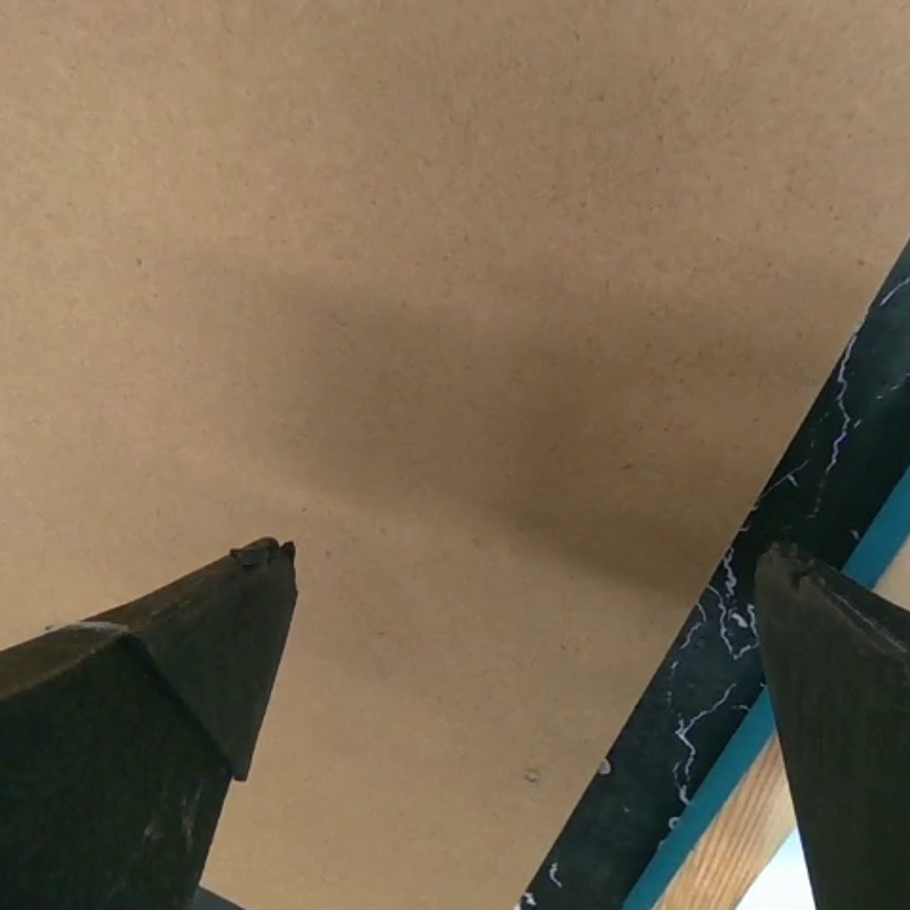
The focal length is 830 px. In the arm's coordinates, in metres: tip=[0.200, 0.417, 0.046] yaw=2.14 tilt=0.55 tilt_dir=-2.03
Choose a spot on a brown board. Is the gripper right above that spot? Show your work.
Brown board: pixel (383, 283)
Spot straight below the gripper: (553, 507)
Gap right in the picture ≈ -0.034 m
Gap up in the picture ≈ 0.044 m
Picture right, in the arm's axes = (cos(yaw), sin(yaw)) = (cos(2.14), sin(2.14)) = (-0.539, 0.842)
Picture up, in the arm's axes = (-sin(yaw), cos(yaw)) = (-0.842, -0.539)
Move = gap right * picture right + gap up * picture up = -0.034 * (-0.539, 0.842) + 0.044 * (-0.842, -0.539) = (-0.019, -0.052) m
Goal = tip + move = (0.200, 0.417) + (-0.019, -0.052) = (0.181, 0.365) m
Length of the move = sqrt((-0.019)^2 + (-0.052)^2) = 0.055 m
Lined up (within 0.02 m)? 0.055 >= 0.02, so no
